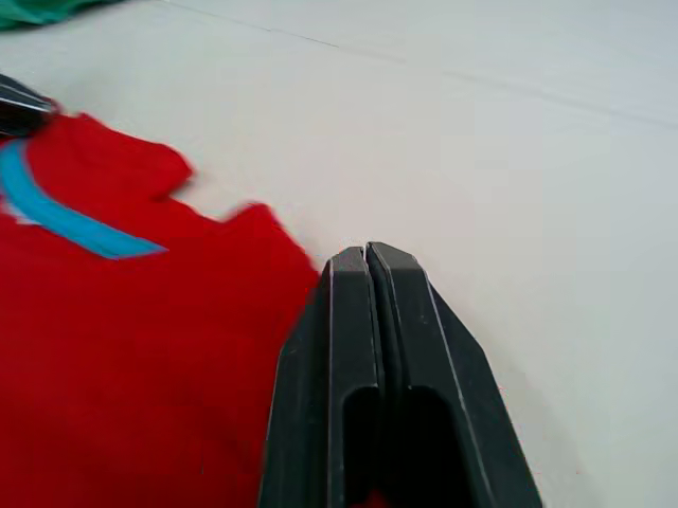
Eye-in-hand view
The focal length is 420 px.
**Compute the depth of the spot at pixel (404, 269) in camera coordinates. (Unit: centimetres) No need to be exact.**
Roughly 7 centimetres from the viewpoint.

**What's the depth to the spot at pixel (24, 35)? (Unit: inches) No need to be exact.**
About 14 inches.

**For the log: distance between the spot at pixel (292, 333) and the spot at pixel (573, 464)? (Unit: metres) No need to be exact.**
Straight line: 0.07 metres.

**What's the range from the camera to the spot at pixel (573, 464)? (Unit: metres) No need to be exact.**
Close to 0.08 metres.

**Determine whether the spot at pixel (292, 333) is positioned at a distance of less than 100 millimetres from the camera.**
yes

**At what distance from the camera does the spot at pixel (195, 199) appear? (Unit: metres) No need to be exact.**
Estimated at 0.16 metres.

